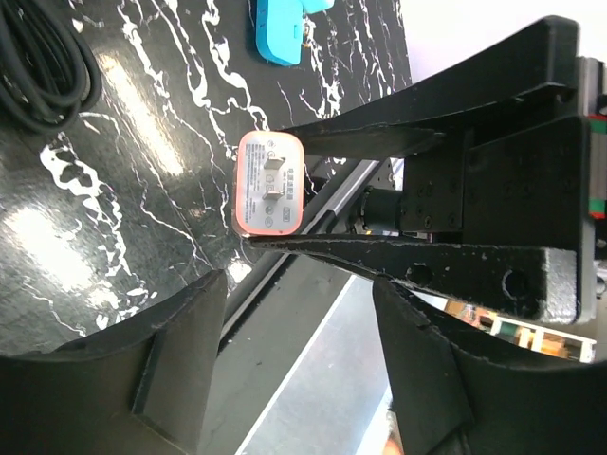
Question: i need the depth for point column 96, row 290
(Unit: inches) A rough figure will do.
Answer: About 11 in from the camera.

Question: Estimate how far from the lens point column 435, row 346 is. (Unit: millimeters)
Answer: 78 mm.

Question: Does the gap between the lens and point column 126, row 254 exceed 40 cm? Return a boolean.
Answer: false

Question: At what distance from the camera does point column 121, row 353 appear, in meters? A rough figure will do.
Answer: 0.06 m.

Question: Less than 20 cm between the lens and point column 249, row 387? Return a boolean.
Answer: false

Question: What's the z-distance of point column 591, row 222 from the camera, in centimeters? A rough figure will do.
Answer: Roughly 11 cm.

